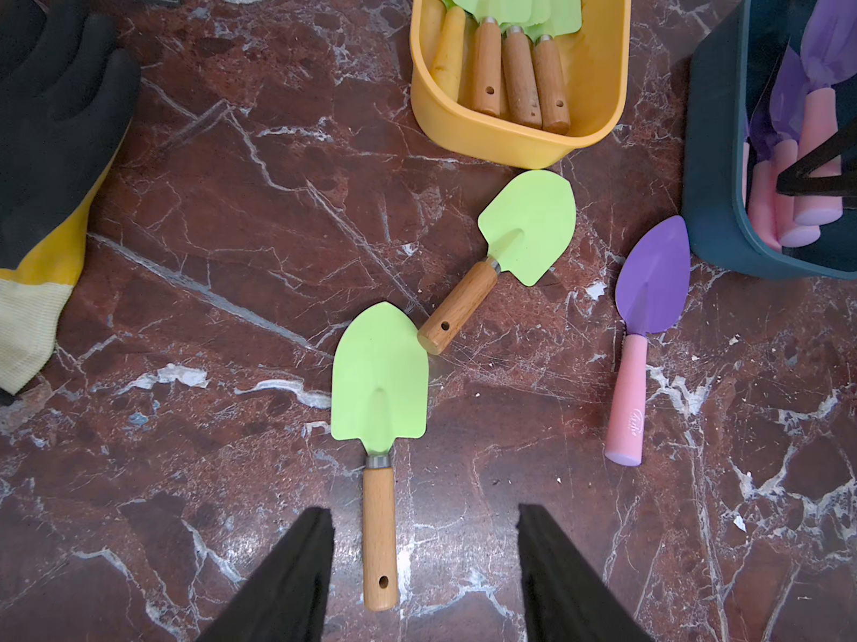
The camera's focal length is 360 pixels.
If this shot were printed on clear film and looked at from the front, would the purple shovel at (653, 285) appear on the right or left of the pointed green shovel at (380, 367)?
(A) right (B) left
(A)

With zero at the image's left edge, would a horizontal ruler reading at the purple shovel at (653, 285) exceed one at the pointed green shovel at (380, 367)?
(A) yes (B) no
(A)

